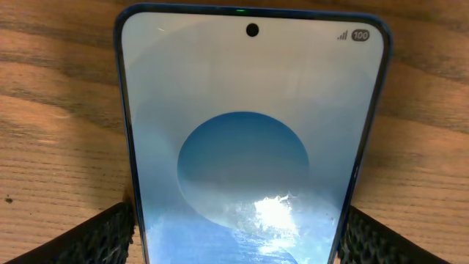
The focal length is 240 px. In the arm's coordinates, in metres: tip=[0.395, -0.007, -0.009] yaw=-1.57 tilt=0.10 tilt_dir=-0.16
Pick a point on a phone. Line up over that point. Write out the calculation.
Phone: at (251, 81)
Where the gripper would land: (234, 216)
Gap right in the image ≈ 0.004 m
Gap up in the image ≈ 0.055 m
Image right, in the arm's axes = (cos(yaw), sin(yaw)) = (cos(-1.57), sin(-1.57)) = (0.001, -1.000)
Image up, in the arm's axes = (-sin(yaw), cos(yaw)) = (1.000, 0.001)
Move = gap right × image right + gap up × image up = 0.004 × (0.001, -1.000) + 0.055 × (1.000, 0.001) = (0.055, -0.004) m
New position = tip + move = (0.395, -0.007) + (0.055, -0.004) = (0.450, -0.011) m
Distance to move = √(0.055² + (-0.004)²) = 0.055 m
Lined up before moving (within 0.02 m)? 0.055 ≥ 0.02, so no
